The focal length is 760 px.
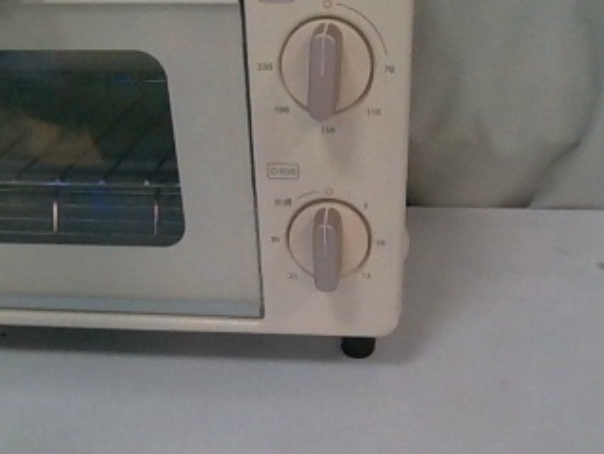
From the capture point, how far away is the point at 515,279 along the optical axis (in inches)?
18.51

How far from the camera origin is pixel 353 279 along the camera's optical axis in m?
0.339

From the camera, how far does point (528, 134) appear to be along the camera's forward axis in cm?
52.0

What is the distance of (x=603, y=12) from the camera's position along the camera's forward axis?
0.471m

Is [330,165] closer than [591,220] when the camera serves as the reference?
Yes

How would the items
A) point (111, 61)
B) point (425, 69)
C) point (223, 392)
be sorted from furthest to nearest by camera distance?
point (425, 69)
point (223, 392)
point (111, 61)

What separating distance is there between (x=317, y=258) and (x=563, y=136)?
26.9 centimetres

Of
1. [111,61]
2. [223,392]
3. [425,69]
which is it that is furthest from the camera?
[425,69]

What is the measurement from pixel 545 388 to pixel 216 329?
16.4 centimetres

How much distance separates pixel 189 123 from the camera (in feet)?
1.056

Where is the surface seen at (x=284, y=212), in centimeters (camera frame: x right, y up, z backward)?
(-0.7, 0.5, -33.0)

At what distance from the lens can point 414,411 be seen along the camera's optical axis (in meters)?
0.350

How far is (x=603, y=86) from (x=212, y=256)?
296 millimetres

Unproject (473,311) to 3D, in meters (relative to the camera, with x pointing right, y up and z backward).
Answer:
(0.099, -0.049, -0.434)

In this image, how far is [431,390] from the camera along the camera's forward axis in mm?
366

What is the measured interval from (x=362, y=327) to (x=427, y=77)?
0.216 meters

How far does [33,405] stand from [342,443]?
150 millimetres

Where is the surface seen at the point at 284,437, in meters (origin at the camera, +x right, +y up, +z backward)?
(-0.008, -0.095, -0.334)

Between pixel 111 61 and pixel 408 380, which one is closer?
pixel 111 61

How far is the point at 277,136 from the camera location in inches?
12.45

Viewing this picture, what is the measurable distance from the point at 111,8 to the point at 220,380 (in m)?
0.177

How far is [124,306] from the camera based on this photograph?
35.9 centimetres

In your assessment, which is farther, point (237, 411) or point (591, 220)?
point (591, 220)
